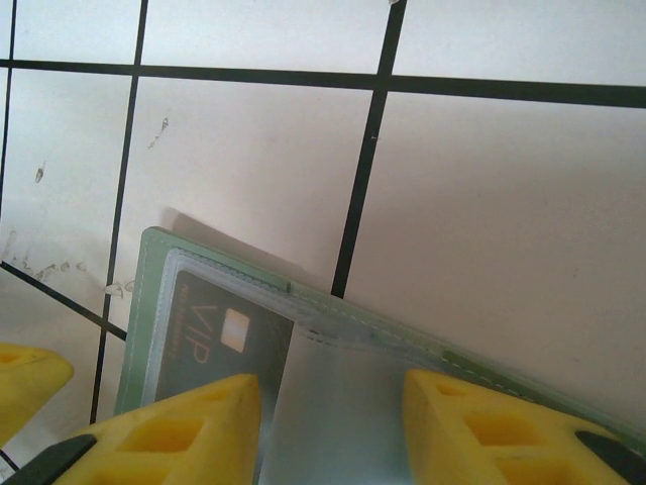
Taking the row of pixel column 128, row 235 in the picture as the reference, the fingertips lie below it.
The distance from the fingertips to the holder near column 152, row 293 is 7.2 cm.
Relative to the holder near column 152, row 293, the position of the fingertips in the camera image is lower.
